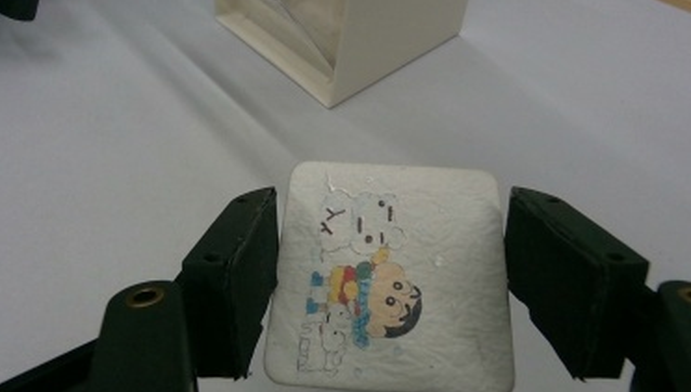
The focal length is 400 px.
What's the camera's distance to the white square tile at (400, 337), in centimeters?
Looks like 8.2 centimeters.
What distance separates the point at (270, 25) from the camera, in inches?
The point at (270, 25) sits about 11.4 inches away.
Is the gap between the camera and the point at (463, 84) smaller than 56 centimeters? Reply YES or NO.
YES
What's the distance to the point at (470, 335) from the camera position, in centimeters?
Approximately 8.2 centimeters.
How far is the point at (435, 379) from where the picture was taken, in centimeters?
It's about 7.9 centimeters away.
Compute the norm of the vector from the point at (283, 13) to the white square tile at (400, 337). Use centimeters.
Estimated: 16.4 centimeters.
